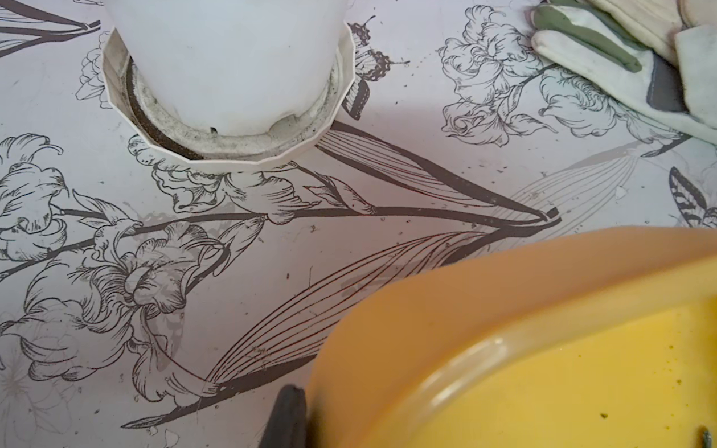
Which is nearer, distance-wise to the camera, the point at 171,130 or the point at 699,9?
the point at 171,130

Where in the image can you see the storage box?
[528,335]

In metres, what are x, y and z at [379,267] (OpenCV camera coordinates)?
(0.011, 0.023, 0.232)

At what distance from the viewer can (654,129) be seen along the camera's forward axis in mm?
307

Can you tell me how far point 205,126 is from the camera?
22.5 centimetres

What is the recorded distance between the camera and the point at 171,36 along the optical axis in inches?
6.22

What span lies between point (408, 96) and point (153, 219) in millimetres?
190

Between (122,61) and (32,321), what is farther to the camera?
(122,61)

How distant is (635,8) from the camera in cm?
31.1

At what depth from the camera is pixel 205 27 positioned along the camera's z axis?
15.2cm

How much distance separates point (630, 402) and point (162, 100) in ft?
0.854

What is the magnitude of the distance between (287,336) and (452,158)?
15.4 cm

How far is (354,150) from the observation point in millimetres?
256

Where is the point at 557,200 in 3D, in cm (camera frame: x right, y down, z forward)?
(13.1, -1.6, 27.1)

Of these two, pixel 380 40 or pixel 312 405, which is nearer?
pixel 312 405

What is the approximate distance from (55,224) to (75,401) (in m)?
0.092

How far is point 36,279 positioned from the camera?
19.4 cm

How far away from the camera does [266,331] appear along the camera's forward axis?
209 millimetres
